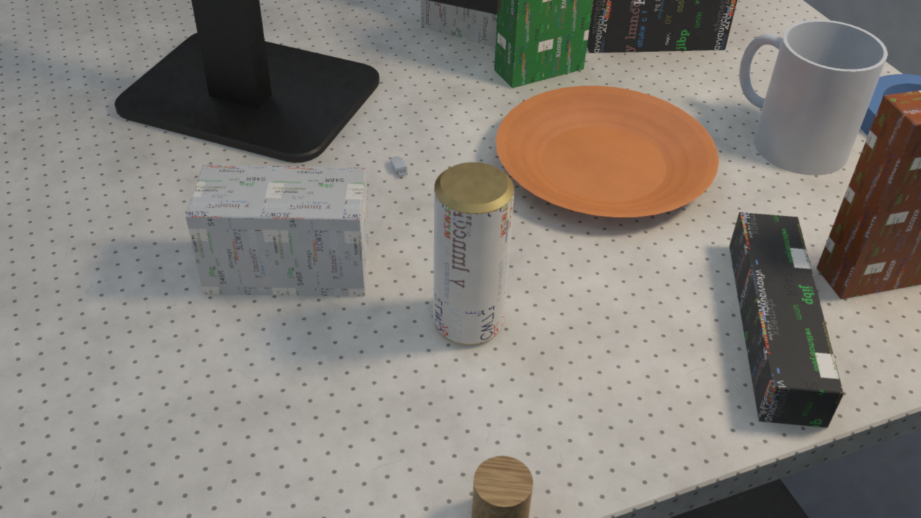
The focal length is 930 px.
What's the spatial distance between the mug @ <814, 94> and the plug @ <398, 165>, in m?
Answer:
0.364m
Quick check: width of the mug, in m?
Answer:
0.124m
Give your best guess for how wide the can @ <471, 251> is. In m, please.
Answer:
0.051m
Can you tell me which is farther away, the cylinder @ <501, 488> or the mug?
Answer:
the mug
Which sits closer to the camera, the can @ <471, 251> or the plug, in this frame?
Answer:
the can
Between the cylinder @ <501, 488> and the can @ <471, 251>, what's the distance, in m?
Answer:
0.158m
